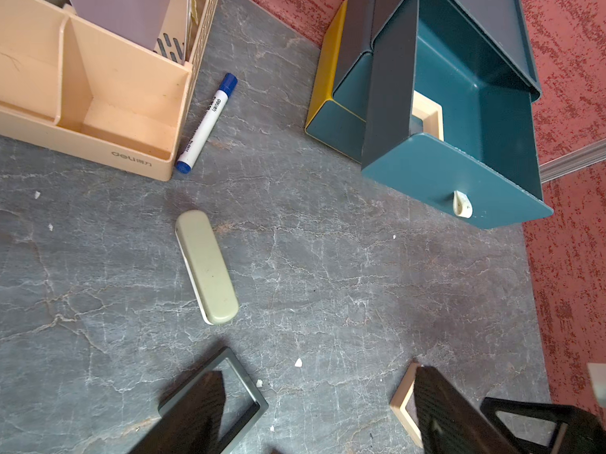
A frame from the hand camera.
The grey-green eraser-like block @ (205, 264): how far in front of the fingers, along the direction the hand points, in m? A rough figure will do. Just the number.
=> 0.15
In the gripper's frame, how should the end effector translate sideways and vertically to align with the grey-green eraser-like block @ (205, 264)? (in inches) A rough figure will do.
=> left 4, down 2
